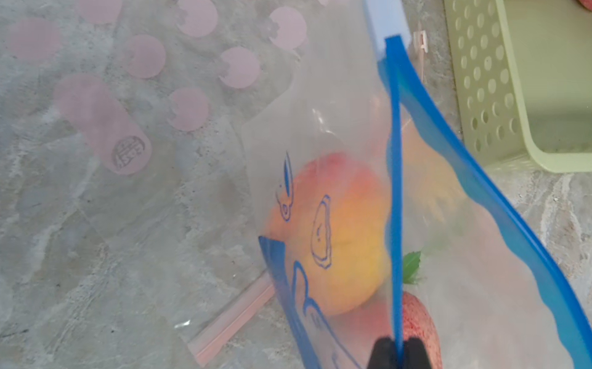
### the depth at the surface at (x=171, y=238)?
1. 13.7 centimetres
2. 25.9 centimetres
2.

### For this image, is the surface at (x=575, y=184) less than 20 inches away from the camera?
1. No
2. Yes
2.

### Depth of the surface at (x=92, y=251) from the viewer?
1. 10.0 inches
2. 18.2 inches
1.

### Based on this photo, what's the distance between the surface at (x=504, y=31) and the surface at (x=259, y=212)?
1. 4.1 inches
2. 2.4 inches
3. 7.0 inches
3.

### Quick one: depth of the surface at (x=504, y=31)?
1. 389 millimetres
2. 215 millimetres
2.

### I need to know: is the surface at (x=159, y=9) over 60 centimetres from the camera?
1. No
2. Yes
1.

